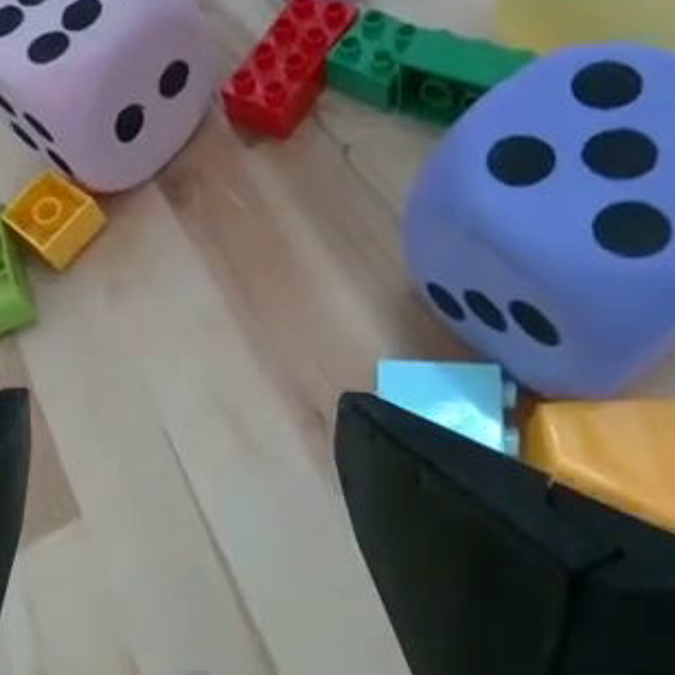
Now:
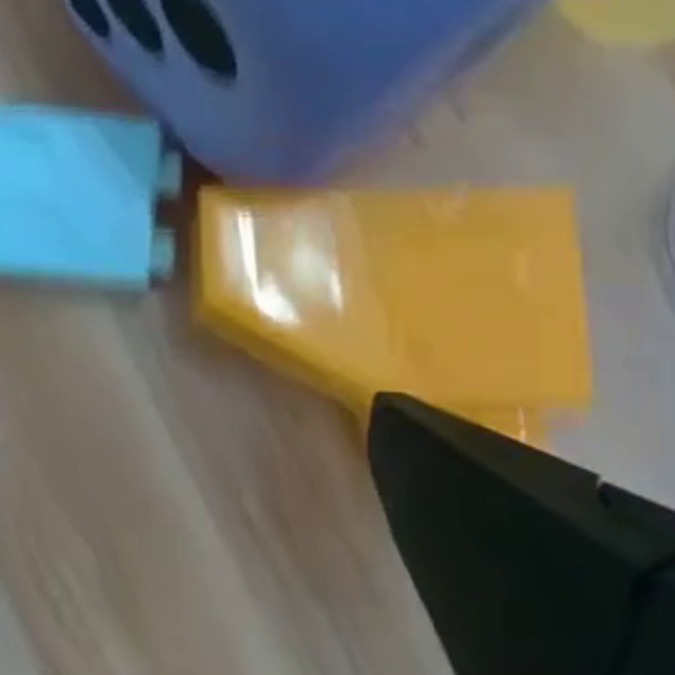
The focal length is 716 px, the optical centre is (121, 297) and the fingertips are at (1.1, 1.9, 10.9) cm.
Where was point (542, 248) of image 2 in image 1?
out of view
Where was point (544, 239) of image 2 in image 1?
out of view
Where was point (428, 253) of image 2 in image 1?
out of view
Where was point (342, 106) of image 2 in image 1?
[624, 358]
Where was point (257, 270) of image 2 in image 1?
[583, 453]
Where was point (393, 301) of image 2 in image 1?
[673, 471]
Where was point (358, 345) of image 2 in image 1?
[655, 496]
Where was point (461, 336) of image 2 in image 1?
out of view
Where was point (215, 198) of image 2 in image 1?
[549, 410]
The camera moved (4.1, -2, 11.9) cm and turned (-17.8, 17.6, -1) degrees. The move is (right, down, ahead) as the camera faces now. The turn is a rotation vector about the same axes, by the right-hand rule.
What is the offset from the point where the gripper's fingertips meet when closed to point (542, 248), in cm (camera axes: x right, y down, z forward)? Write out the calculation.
Match in image 1: out of view, so can't triangulate
Depth ≈ 11.8 cm
Right of the camera = (x − centre x) × depth ÷ focal length = (542 − 121) × 11.8 ÷ 716 = 6.9 cm
Down from the camera = (y − centre y) × depth ÷ focal length = (248 − 297) × 11.8 ÷ 716 = -0.8 cm
Offset = (right, down, depth) − fingertips = (6.9, -0.8, 11.8) − (1.1, 1.9, 10.9) = (5.8, -2.7, 0.9) cm
Between the fingers? no
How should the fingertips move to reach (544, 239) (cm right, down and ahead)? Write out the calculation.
Match in image 1: out of view, so can't triangulate
Depth ≈ 11.8 cm
Right of the camera = (x − centre x) × depth ÷ focal length = (544 − 121) × 11.8 ÷ 716 = 7.0 cm
Down from the camera = (y − centre y) × depth ÷ focal length = (239 − 297) × 11.8 ÷ 716 = -1.0 cm
Offset = (right, down, depth) − fingertips = (7.0, -1.0, 11.8) − (1.1, 1.9, 10.9) = (5.9, -2.9, 0.9) cm
Between the fingers? no
